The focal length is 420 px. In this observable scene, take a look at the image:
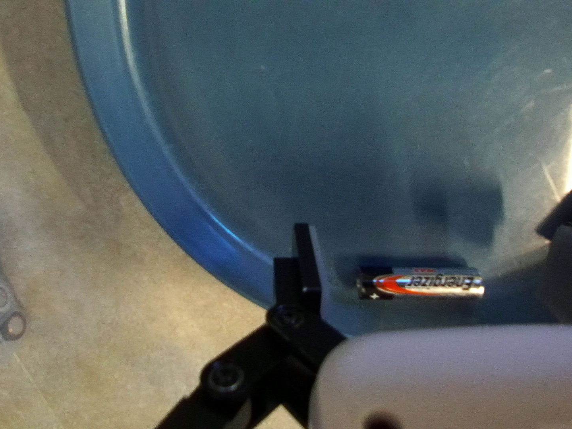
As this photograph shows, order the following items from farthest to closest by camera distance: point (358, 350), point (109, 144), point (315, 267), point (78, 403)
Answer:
point (78, 403), point (109, 144), point (315, 267), point (358, 350)

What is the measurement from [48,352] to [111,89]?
147mm

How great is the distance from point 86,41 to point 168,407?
18.2 centimetres

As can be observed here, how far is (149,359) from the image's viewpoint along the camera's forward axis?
0.688ft

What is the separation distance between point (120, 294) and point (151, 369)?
0.150ft

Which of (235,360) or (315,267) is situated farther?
(315,267)

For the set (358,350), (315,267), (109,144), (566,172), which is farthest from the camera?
(566,172)

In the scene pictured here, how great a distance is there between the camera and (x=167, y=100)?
16.1 cm

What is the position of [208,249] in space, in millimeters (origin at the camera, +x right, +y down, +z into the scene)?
(-31, 14, 166)

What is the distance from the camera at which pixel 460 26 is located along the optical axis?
15.3 centimetres

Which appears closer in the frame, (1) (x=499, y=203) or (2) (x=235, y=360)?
(2) (x=235, y=360)

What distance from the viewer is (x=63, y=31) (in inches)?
6.23

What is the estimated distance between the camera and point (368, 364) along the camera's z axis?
0.07 meters

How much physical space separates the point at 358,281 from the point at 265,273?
39mm

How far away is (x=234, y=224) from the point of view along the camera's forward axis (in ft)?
0.58

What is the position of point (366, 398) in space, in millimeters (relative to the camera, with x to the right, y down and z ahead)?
(13, 31, 70)

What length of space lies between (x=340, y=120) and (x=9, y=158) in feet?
0.47

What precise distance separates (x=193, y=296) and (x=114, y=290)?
0.04m

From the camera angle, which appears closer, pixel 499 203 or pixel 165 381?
pixel 499 203

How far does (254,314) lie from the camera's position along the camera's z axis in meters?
0.20

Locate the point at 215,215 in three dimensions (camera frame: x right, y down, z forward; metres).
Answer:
(-0.030, 0.001, 0.174)

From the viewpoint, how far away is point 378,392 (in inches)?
2.79

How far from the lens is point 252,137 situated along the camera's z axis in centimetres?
16.7
